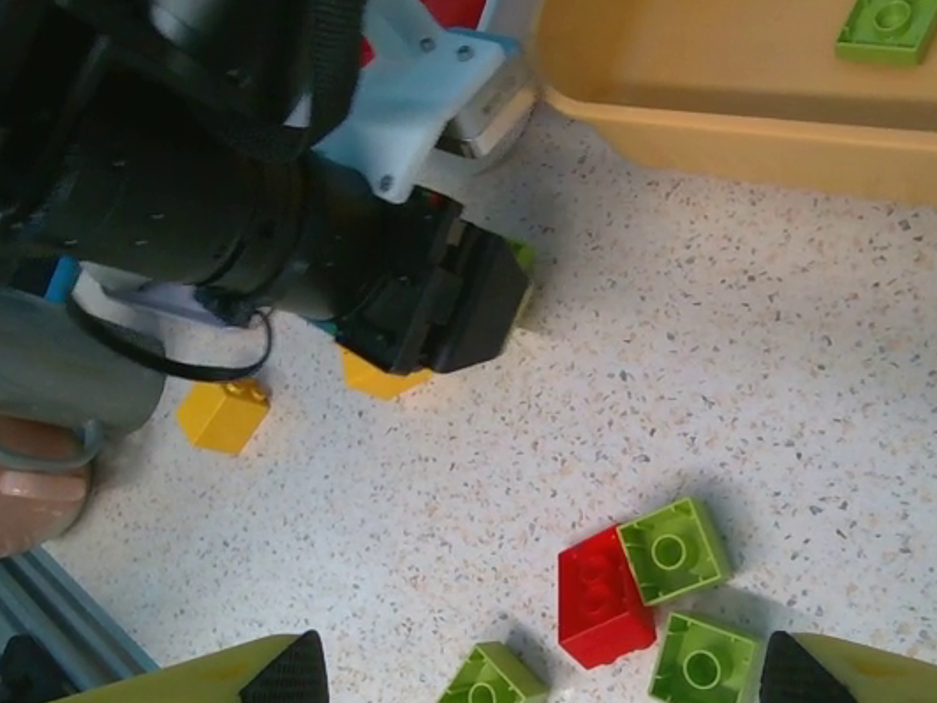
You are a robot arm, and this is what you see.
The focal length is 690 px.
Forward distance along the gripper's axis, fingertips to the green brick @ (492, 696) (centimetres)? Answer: About 13.0 centimetres.
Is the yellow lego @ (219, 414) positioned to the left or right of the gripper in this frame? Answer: Left.
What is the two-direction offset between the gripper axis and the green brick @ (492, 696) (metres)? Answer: 0.018 metres left, then 0.153 metres down.
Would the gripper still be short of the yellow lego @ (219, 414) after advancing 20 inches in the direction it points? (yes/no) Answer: No.
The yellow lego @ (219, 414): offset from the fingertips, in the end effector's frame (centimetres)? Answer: 18.5 centimetres left, then 10.5 centimetres down, then 28.8 centimetres forward.
